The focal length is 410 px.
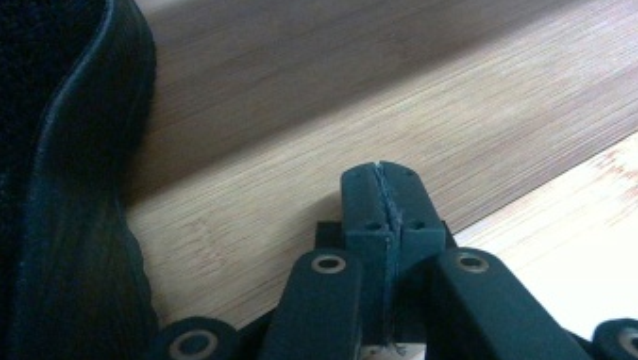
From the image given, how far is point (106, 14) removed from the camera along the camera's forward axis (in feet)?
0.45

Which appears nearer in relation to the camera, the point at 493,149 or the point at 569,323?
the point at 569,323

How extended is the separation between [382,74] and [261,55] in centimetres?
4.8

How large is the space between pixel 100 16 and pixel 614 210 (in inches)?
6.48

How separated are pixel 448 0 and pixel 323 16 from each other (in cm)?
5.1

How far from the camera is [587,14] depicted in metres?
0.15

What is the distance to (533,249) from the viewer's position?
10.4 centimetres

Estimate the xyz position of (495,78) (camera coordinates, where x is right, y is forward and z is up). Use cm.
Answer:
(6.1, 14.0, 3.5)

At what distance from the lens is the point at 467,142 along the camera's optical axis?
0.13 m

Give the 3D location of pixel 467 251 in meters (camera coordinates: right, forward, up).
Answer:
(0.027, 0.074, -0.013)

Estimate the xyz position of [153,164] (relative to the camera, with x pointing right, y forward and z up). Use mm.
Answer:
(-54, 136, 5)

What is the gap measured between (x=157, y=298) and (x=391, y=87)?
9.9cm

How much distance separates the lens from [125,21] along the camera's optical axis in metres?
0.15

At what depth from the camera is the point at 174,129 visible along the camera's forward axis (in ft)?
0.47

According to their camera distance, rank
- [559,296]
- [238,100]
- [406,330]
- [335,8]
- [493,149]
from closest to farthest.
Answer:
[406,330] < [559,296] < [493,149] < [238,100] < [335,8]

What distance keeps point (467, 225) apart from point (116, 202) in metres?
0.10

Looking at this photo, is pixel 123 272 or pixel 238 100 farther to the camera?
pixel 238 100

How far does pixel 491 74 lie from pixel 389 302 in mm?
99

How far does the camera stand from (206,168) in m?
0.13

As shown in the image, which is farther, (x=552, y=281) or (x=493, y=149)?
(x=493, y=149)

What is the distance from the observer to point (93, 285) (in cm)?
7.7

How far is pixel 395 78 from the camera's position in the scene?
0.15m

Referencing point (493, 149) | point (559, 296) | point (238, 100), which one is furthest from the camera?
point (238, 100)
